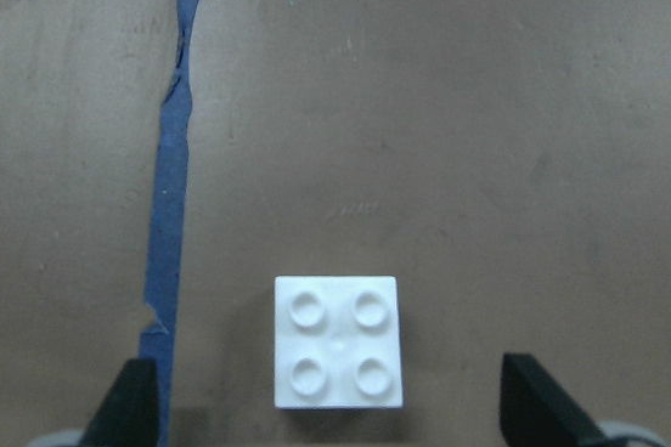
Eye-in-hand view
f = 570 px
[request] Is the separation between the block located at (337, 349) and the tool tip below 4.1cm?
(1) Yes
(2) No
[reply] 1
